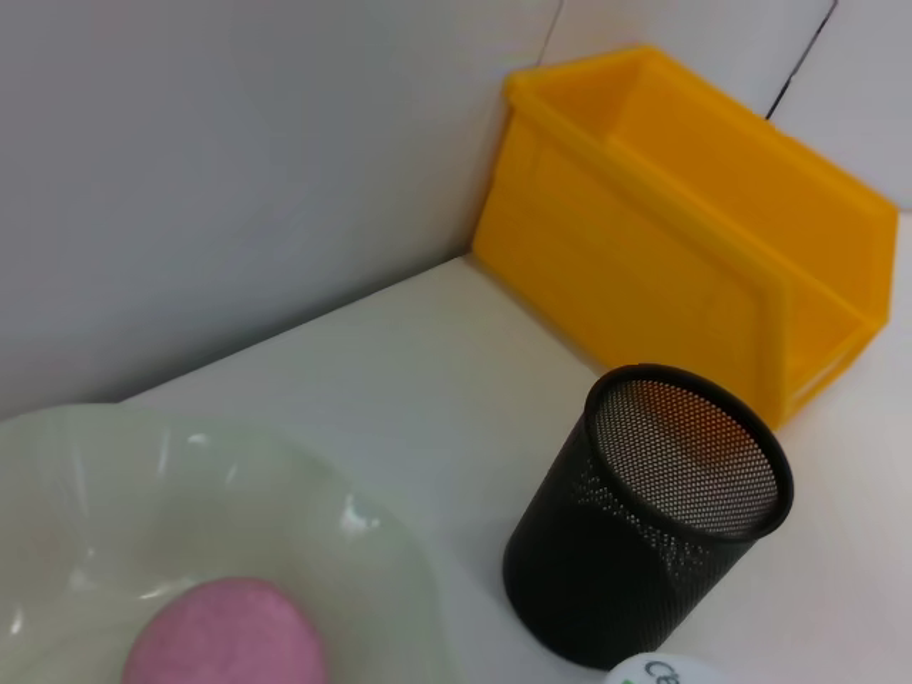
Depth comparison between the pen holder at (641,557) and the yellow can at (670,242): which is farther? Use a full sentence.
When the pen holder at (641,557) and the yellow can at (670,242) are compared by camera distance, the farther is the yellow can.

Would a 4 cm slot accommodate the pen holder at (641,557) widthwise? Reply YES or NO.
NO

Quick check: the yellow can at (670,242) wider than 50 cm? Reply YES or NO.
NO

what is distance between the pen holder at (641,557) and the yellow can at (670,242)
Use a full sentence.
Measured point to point, the pen holder at (641,557) and the yellow can at (670,242) are 18.1 cm apart.

